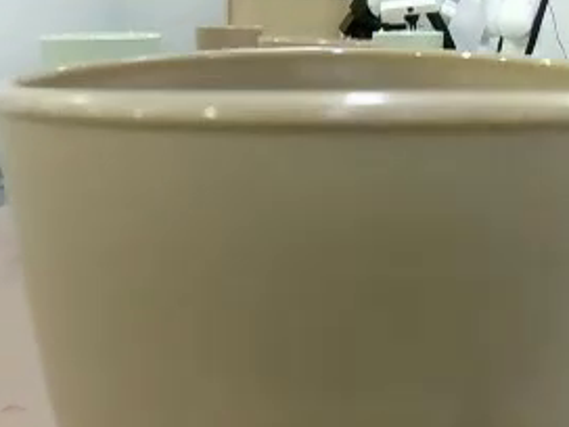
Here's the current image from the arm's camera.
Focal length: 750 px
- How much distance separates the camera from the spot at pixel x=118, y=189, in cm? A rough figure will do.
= 6
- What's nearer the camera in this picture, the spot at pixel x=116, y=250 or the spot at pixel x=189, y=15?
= spot at pixel x=116, y=250
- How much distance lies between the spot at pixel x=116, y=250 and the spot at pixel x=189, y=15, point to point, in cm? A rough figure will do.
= 372
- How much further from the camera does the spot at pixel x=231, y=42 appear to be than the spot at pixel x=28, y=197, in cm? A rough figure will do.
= 88
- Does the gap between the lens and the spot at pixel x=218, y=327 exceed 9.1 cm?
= No.
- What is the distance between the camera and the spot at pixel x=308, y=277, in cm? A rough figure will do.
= 6
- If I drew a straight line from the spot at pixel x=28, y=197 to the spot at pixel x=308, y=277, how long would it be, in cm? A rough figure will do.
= 3
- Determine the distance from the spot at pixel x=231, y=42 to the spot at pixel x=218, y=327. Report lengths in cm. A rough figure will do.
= 92
